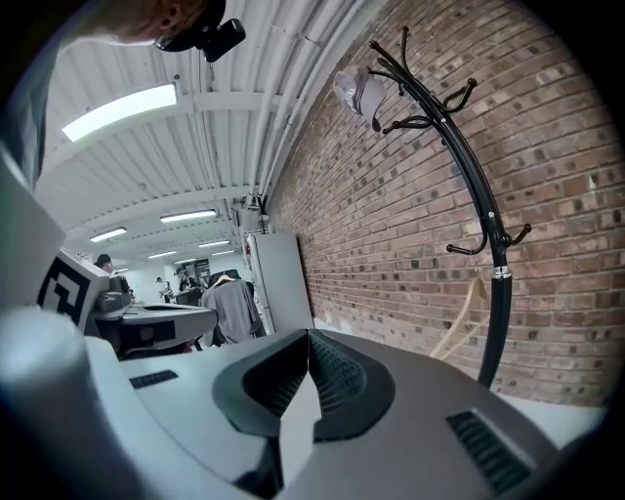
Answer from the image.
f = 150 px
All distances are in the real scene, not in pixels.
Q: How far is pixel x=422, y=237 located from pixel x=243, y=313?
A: 4.8 ft
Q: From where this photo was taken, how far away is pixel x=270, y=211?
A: 10.8 ft
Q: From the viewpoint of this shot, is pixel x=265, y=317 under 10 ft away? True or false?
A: true
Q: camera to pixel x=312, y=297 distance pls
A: 6.3 ft
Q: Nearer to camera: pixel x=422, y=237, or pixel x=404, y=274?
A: pixel x=422, y=237
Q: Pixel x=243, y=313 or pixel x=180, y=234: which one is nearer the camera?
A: pixel x=243, y=313
